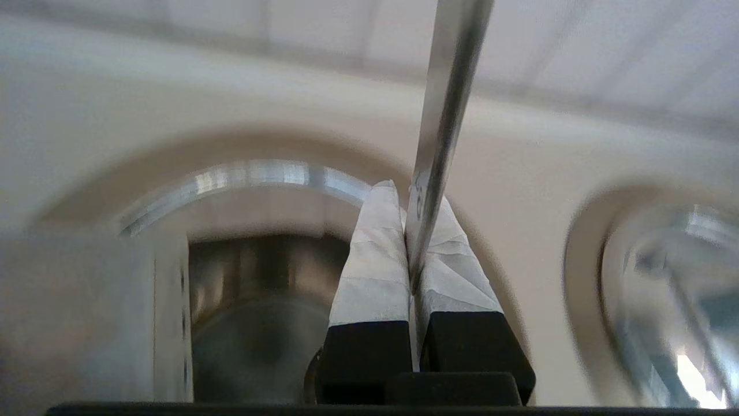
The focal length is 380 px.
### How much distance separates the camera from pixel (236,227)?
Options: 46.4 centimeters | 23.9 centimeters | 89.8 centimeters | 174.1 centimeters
23.9 centimeters

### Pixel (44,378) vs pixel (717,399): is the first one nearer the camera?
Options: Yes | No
Yes

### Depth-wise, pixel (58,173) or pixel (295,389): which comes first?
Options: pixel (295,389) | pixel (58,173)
pixel (295,389)

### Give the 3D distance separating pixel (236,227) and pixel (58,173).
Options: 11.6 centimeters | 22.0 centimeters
11.6 centimeters

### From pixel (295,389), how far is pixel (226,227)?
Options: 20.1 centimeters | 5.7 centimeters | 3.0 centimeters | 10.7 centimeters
10.7 centimeters

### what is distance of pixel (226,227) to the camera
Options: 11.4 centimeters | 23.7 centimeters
23.7 centimeters

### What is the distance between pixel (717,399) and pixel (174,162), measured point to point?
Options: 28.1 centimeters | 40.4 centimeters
40.4 centimeters

